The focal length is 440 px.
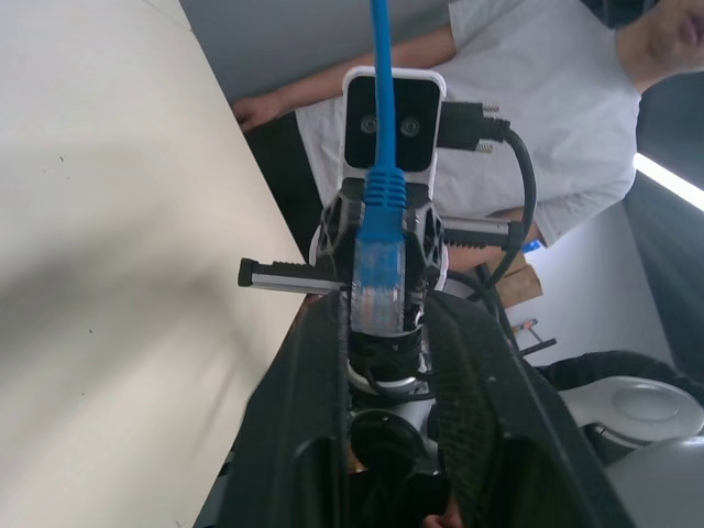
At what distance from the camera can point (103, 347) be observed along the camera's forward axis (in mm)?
230

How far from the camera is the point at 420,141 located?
0.194 metres

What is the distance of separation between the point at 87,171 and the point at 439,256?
0.233m

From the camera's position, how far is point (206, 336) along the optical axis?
332 mm

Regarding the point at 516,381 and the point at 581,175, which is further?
the point at 581,175

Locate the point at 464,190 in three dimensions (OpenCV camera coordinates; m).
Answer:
(0.216, -0.144, 0.834)

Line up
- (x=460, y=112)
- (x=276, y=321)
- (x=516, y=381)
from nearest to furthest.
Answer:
(x=516, y=381), (x=460, y=112), (x=276, y=321)

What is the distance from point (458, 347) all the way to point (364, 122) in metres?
0.148

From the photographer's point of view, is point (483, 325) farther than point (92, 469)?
No

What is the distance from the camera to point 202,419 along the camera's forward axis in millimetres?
288

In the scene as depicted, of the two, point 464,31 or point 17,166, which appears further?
point 464,31

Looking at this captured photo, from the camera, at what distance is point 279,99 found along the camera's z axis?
0.865 metres

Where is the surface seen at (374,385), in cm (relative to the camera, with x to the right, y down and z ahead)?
(1.6, 8.7, 31.6)

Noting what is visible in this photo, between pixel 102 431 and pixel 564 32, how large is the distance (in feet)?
3.087

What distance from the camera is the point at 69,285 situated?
0.224m

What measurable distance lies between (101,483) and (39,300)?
9.0 centimetres

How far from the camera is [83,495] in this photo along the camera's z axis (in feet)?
0.614

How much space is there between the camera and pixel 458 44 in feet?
2.760

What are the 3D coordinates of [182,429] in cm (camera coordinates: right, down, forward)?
(-10.4, 10.1, 26.4)

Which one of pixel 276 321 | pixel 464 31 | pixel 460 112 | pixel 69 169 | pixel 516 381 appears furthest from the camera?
pixel 464 31

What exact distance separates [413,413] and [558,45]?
78.2 cm

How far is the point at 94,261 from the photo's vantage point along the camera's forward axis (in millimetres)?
247
